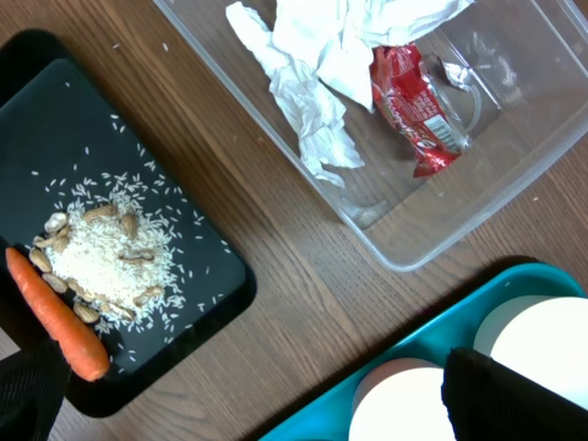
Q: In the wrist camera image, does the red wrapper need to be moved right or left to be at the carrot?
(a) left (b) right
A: a
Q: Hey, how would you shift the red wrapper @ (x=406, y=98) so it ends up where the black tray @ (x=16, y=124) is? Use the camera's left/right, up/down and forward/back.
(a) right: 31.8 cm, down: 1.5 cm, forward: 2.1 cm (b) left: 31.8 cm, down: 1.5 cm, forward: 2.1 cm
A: b
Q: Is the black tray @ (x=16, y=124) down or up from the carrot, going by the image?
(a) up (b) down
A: a
